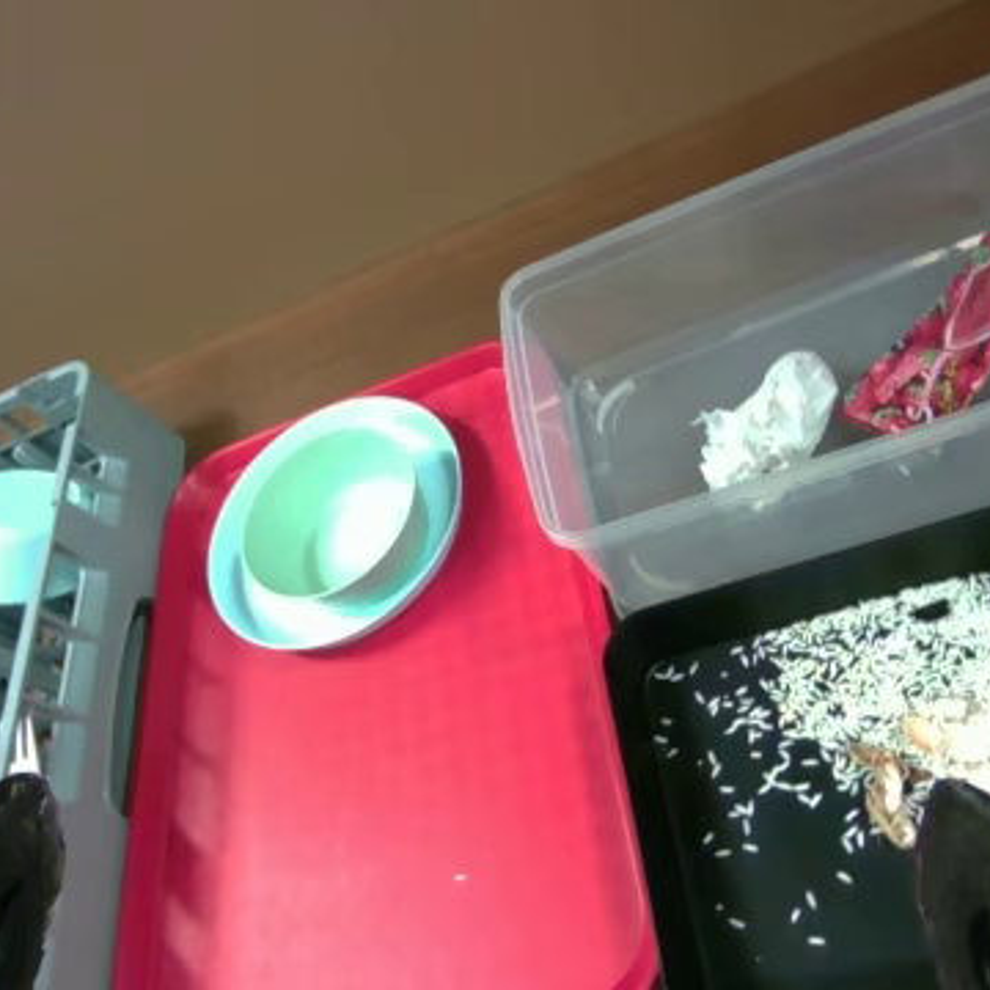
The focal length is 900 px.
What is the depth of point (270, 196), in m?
0.679
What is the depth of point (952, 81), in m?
0.584
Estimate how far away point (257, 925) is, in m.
0.460
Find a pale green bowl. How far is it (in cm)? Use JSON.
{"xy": [334, 507], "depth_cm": 59.1}
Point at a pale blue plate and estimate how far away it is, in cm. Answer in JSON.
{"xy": [284, 622], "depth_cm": 55.0}
